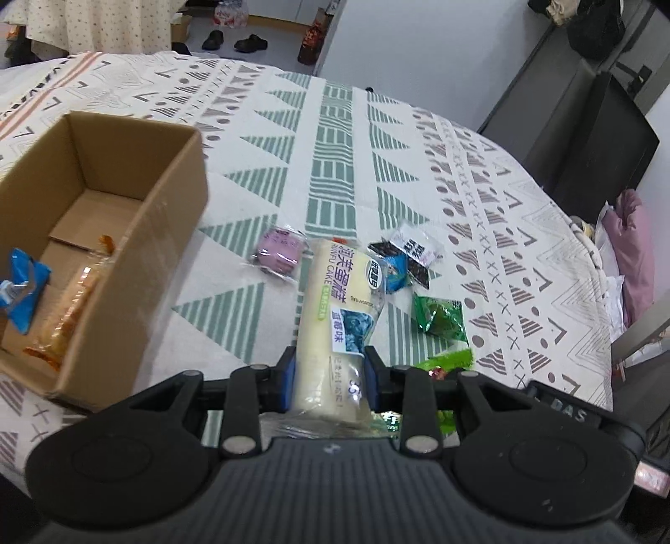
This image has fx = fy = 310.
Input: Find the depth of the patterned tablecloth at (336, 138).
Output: 42.7 cm
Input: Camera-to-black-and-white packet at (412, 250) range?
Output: 30.0 cm
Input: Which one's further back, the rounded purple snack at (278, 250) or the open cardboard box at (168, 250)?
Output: the rounded purple snack
